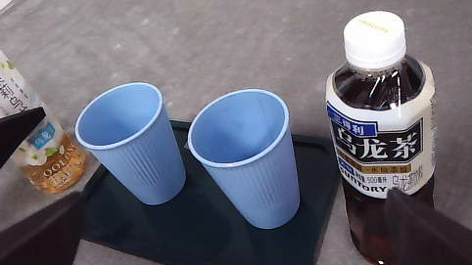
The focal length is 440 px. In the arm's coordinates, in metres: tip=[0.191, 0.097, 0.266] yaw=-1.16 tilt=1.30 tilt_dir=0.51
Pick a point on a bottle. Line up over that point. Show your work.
Bottle: at (380, 94)
Where the gripper would land: below the image
Error right in the image ≈ 0.059 m
Error up in the image ≈ 0.104 m
Image right, in the arm's axes = (cos(yaw), sin(yaw)) = (cos(-1.16), sin(-1.16)) = (0.399, -0.917)
Image up, in the arm's axes = (-sin(yaw), cos(yaw)) = (0.917, 0.399)
Move = error right × image right + error up × image up = 0.059 × (0.399, -0.917) + 0.104 × (0.917, 0.399) = (0.119, -0.013) m
Target = tip + move = (0.191, 0.097) + (0.119, -0.013) = (0.310, 0.084) m
Length of the move = √(0.119² + (-0.013)²) = 0.120 m
Lined up before moving (within 0.02 m)? 0.120 ≥ 0.02, so no
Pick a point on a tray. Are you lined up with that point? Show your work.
Tray: at (198, 234)
Where the gripper would land: below the image
Error right in the image ≈ -0.108 m
Error up in the image ≈ 0.160 m
Image right, in the arm's axes = (cos(yaw), sin(yaw)) = (cos(-1.16), sin(-1.16)) = (0.399, -0.917)
Image up, in the arm's axes = (-sin(yaw), cos(yaw)) = (0.917, 0.399)
Move = error right × image right + error up × image up = -0.108 × (0.399, -0.917) + 0.160 × (0.917, 0.399) = (0.104, 0.163) m
Target = tip + move = (0.191, 0.097) + (0.104, 0.163) = (0.295, 0.260) m
Length of the move = √(0.104² + 0.163²) = 0.193 m
Lined up (within 0.02 m)? 0.193 ≥ 0.02, so no
